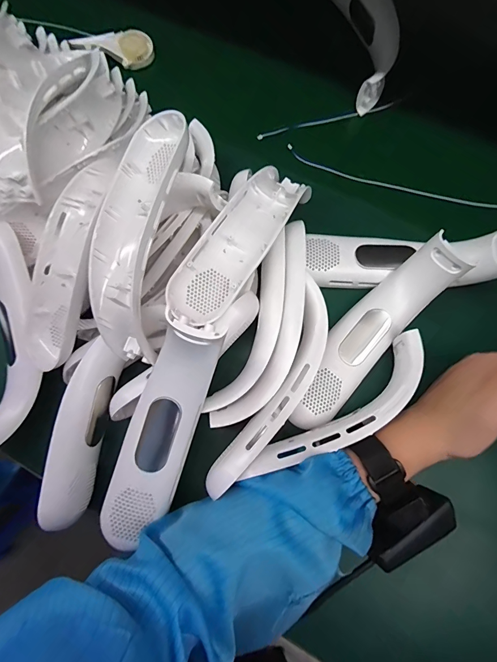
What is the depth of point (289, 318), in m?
0.288
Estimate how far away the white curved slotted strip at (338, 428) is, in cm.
28.3
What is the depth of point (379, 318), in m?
0.274
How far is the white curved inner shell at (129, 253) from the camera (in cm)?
27.2
